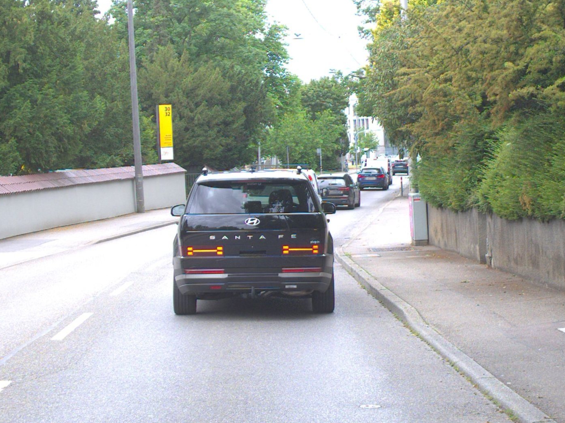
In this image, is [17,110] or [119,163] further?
[119,163]

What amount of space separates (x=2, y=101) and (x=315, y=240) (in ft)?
103

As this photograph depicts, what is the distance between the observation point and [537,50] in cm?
1708

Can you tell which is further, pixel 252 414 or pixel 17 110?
pixel 17 110

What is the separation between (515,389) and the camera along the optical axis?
1015 cm

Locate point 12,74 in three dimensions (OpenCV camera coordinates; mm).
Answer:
(-8380, -4224, 43226)

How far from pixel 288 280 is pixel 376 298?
365cm

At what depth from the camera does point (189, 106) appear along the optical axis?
7639 cm

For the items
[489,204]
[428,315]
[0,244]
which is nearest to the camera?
[428,315]

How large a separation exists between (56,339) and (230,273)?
2.26m

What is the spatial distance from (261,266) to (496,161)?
613 cm

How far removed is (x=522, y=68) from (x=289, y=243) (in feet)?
12.0

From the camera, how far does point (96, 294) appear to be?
64.7 feet

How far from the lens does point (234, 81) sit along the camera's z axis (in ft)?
254

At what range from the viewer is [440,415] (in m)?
9.26

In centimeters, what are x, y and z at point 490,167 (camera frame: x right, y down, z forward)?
(345, -72, 2319)

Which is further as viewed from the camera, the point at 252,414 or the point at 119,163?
the point at 119,163

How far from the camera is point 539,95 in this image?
16.1m

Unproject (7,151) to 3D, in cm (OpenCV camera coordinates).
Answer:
(-868, -189, 4399)

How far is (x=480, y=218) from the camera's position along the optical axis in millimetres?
23534

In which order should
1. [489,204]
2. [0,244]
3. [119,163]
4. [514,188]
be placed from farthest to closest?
[119,163] → [0,244] → [489,204] → [514,188]

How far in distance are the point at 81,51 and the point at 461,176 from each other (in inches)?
1144

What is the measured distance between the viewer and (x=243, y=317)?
1584 centimetres
